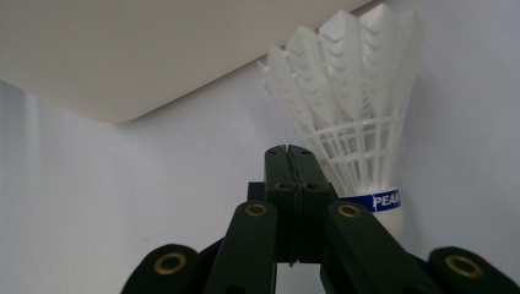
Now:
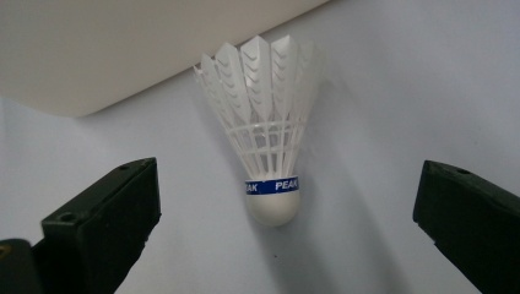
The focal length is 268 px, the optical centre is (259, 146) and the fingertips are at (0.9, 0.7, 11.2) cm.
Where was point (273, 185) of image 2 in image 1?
[371, 202]
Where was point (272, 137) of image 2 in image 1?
[364, 140]
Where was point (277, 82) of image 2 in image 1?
[369, 68]
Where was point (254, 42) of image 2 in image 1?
[337, 19]
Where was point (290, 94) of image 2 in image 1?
[386, 82]
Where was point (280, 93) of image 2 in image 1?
[373, 82]
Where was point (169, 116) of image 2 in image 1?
[221, 122]
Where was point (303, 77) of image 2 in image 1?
[402, 58]
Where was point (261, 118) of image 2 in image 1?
[350, 116]
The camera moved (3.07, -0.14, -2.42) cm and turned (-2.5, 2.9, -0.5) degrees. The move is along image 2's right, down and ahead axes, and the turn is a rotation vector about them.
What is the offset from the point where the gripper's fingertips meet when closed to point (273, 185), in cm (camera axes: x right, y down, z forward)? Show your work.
Match in image 1: (371, 202)
Lens distortion: small
Without the rotation = (371, 202) rotated by (2.5, -2.9, 0.5) degrees = (354, 190)
Disparity in x = 354 − 273 = 81 px
Pixels from centre = 354 − 259 = 95 px
Depth = (focal length × move right − pixels from centre × move ahead) / disparity = (268 × 3.07 − 95 × (-2.42)) / 81 = (822.76 − (-229.9)) / 81 = 1052.66 / 81 = 13.0 cm
Right of the camera = (x − centre x) × depth / focal length = (273 − 259) × 13.0 / 268 = 0.7 cm
Down from the camera = (y − centre y) × depth / focal length = (185 − 146) × 13.0 / 268 = 1.9 cm
Offset = (right, down, depth) − fingertips = (0.7, 1.9, 13.0) − (0.9, 0.7, 11.2) = (-0.2, 1.2, 1.8) cm
Would the fingertips close on that exact spot? maybe
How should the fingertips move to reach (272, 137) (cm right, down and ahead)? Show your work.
Match in image 1: (364, 140)
Lens distortion: small
Without the rotation = (364, 140) rotated by (2.5, -2.9, 0.5) degrees = (349, 129)
Disparity in x = 349 − 272 = 77 px
Pixels from centre = 349 − 259 = 90 px
Depth = (focal length × move right − pixels from centre × move ahead) / disparity = (268 × 3.07 − 90 × (-2.42)) / 77 = (822.76 − (-217.8)) / 77 = 1040.56 / 77 = 13.5 cm
Right of the camera = (x − centre x) × depth / focal length = (272 − 259) × 13.5 / 268 = 0.7 cm
Down from the camera = (y − centre y) × depth / focal length = (137 − 146) × 13.5 / 268 = -0.5 cm
Offset = (right, down, depth) − fingertips = (0.7, -0.5, 13.5) − (0.9, 0.7, 11.2) = (-0.2, -1.2, 2.3) cm
Would the fingertips close on that exact spot? no
